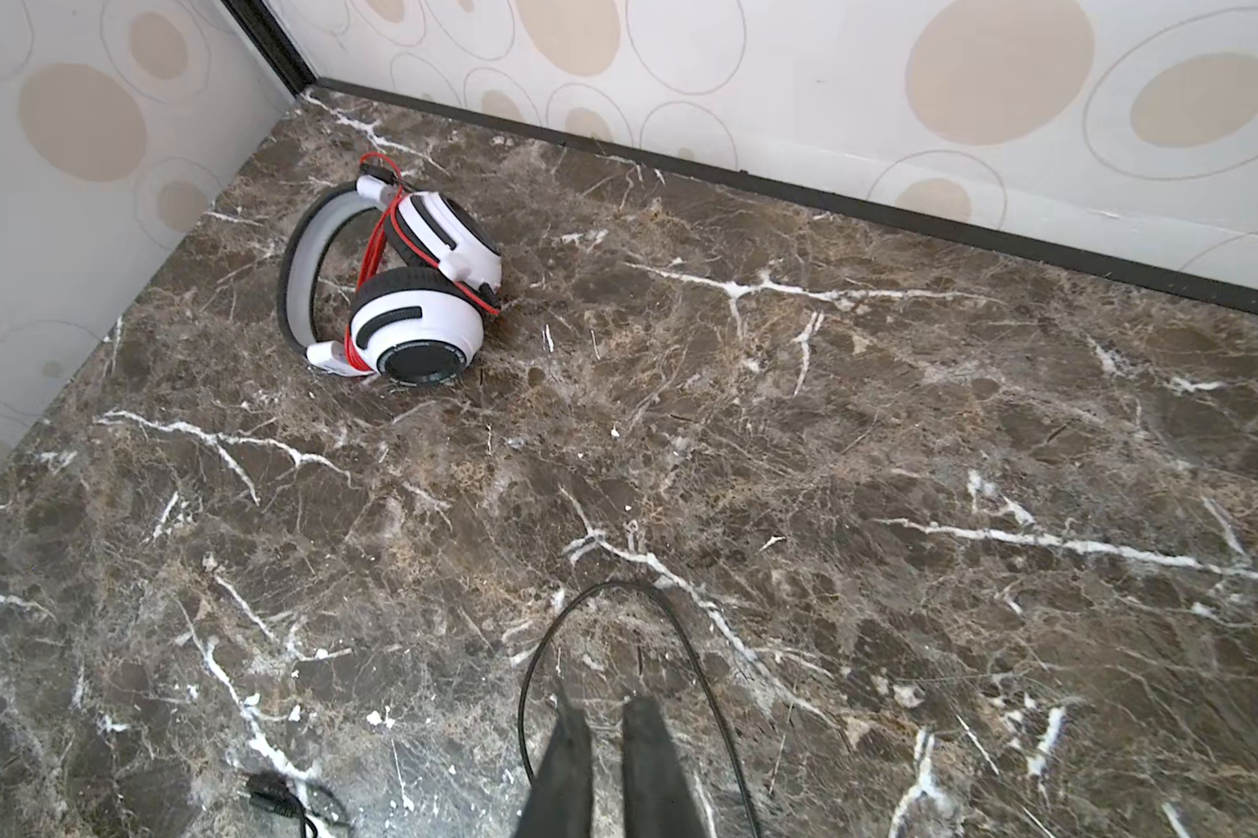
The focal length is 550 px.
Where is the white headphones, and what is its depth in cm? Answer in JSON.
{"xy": [416, 314], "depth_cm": 39.3}
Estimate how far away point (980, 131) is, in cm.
39.7
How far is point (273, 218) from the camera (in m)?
0.60
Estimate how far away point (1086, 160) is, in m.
0.38
